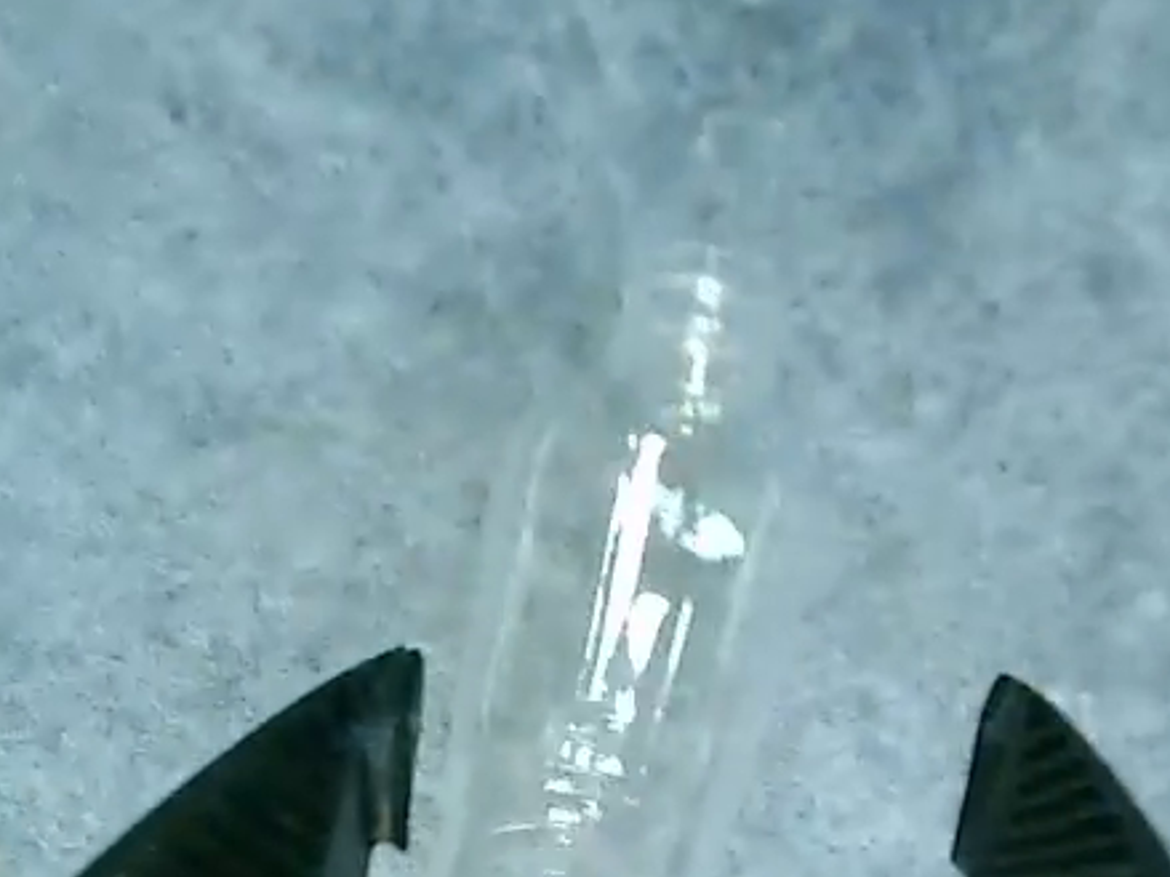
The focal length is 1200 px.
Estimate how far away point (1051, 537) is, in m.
0.16
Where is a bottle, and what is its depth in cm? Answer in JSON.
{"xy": [598, 705], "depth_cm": 18.7}
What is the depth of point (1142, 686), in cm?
16.8
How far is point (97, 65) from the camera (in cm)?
15.6
